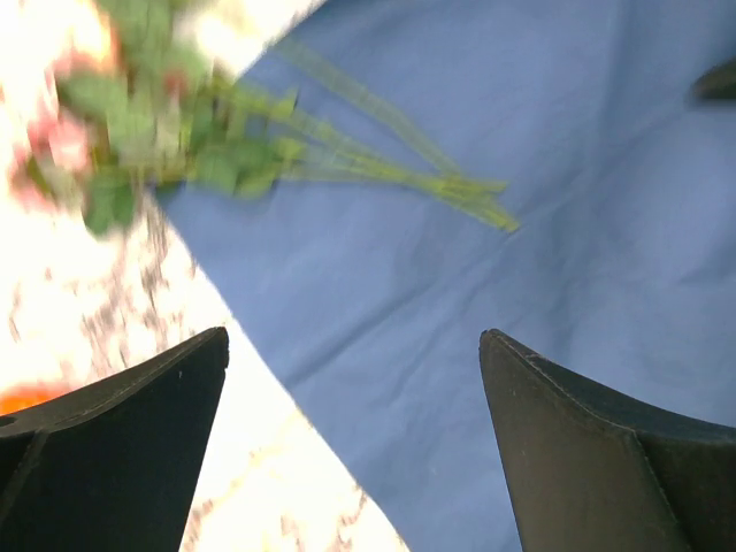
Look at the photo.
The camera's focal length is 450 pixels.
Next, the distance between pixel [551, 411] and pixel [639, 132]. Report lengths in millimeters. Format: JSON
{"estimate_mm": 387}
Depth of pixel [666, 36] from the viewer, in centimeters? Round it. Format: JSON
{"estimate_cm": 38}
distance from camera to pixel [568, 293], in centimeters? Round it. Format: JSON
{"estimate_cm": 40}
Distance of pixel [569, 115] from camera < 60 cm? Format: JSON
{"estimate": true}
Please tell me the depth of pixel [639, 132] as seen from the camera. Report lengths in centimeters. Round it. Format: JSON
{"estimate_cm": 39}
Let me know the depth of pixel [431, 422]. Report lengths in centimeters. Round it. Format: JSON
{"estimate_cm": 43}
